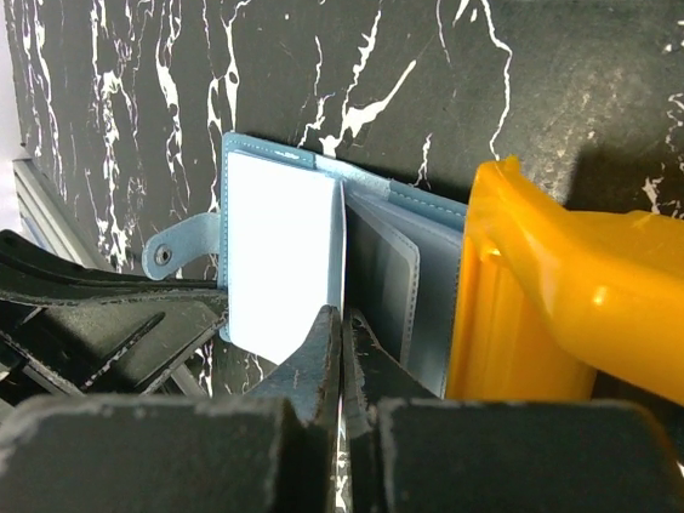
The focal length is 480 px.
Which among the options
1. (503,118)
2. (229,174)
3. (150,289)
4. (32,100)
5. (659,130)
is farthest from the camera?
(32,100)

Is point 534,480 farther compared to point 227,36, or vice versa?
point 227,36

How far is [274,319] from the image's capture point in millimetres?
204

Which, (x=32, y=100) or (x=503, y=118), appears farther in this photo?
(x=32, y=100)

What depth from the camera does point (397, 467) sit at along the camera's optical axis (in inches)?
1.26

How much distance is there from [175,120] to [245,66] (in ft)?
0.243

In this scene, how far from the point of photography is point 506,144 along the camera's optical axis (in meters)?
0.125

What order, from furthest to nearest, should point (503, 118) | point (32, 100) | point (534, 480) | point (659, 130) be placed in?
point (32, 100)
point (503, 118)
point (659, 130)
point (534, 480)

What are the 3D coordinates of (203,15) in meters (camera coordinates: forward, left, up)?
(0.213, 0.062, 0.108)

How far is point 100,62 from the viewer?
0.310m

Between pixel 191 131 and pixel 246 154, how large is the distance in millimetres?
69

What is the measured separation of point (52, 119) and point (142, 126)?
0.621ft

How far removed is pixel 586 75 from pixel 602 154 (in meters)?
0.018

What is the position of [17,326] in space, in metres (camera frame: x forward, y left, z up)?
(0.211, 0.144, -0.031)

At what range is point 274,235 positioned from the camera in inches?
7.52

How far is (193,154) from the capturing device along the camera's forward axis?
0.816ft

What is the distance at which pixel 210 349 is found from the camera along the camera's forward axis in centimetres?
28.6

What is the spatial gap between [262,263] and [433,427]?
0.171 meters

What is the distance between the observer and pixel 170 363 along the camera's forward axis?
23.2 cm

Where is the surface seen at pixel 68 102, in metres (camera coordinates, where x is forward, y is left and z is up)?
(0.372, 0.214, 0.120)

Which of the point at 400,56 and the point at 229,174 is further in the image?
the point at 229,174

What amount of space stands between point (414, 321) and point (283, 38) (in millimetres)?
116

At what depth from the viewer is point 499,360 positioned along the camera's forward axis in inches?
3.79
